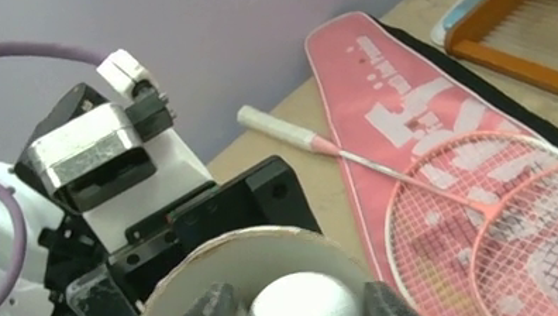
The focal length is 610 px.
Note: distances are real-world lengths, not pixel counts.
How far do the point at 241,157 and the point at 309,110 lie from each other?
0.361 feet

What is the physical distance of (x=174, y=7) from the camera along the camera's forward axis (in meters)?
0.803

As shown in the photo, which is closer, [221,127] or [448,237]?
[448,237]

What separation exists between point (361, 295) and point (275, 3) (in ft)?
2.477

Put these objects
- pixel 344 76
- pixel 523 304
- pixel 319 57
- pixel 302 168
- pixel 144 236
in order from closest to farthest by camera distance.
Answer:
pixel 144 236
pixel 523 304
pixel 302 168
pixel 344 76
pixel 319 57

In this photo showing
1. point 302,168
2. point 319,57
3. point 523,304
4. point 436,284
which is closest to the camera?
point 523,304

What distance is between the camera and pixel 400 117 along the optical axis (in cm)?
70.8

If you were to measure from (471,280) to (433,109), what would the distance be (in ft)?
0.785

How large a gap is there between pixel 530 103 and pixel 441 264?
220mm

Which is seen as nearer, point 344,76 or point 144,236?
point 144,236

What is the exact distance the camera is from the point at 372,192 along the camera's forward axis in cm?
65.6

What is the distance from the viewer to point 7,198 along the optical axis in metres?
0.385

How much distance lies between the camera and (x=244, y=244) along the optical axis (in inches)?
6.14

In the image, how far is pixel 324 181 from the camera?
2.361 feet

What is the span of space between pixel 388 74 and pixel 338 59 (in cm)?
9.3

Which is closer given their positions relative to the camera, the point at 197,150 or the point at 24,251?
the point at 24,251

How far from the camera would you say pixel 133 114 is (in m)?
0.260

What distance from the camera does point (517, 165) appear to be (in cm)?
58.5

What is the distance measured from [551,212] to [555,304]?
0.317 ft

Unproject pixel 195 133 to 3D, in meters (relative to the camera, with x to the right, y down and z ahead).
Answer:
(-0.118, -0.033, 0.884)

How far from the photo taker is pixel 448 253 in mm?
553

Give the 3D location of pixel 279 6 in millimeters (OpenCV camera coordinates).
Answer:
(2, -206, 870)

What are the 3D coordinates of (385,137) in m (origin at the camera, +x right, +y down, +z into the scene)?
(0.122, -0.022, 0.702)
